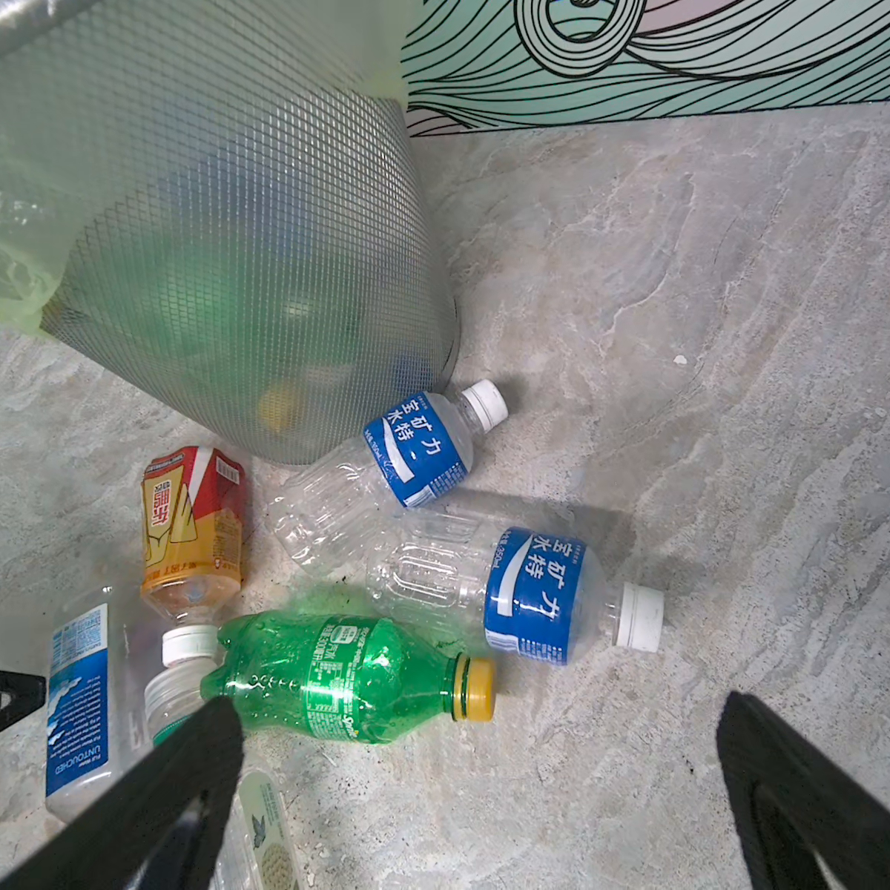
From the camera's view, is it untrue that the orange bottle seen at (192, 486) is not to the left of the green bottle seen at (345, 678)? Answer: yes
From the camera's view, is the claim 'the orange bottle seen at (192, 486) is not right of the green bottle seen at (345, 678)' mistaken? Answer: no
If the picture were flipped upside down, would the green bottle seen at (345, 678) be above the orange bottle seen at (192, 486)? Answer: yes
